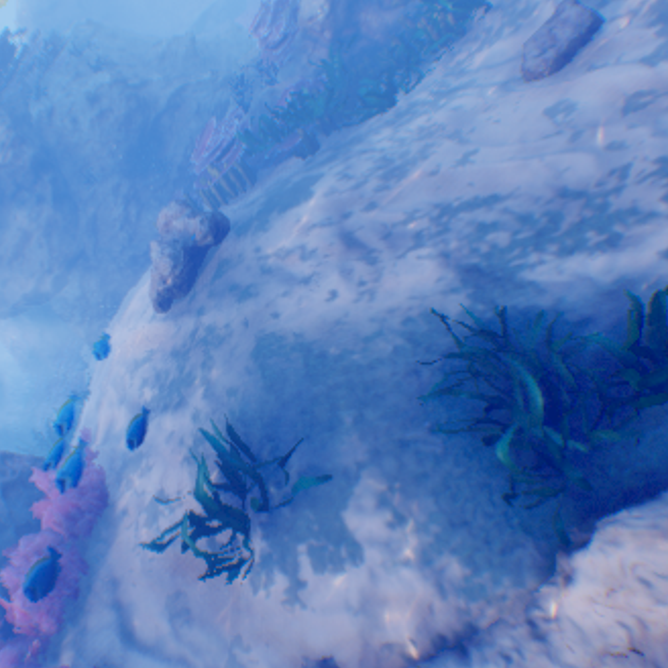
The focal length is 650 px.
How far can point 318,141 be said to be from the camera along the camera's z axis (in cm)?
1312

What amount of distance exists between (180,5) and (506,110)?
22.2m

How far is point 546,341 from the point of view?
20.7ft

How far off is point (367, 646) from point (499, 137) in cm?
637

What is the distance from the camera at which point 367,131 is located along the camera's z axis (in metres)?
11.4

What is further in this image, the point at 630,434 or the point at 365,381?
the point at 365,381

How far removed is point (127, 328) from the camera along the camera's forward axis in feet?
39.6

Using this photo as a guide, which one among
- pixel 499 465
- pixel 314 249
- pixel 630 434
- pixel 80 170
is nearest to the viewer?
pixel 630 434

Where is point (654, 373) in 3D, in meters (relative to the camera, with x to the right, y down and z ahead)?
(2.26, 0.29, 5.25)

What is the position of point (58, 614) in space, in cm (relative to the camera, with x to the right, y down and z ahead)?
(-357, 362, 791)

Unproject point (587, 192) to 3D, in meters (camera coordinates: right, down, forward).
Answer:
(2.62, -1.52, 7.60)

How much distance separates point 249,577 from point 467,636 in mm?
2335

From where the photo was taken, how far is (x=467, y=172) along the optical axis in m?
8.73

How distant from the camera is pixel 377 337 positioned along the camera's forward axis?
762 centimetres

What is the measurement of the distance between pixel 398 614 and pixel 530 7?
912 centimetres

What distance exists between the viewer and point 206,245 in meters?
10.2

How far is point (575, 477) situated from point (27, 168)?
535 inches

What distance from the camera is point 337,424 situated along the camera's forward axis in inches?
287

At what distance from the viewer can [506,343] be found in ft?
21.6

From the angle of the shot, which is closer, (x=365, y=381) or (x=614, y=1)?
(x=365, y=381)

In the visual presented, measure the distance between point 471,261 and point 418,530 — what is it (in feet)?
10.0

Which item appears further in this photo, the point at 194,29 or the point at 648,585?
the point at 194,29

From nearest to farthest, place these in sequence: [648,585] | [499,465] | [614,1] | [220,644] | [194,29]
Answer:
[648,585] < [499,465] < [220,644] < [614,1] < [194,29]
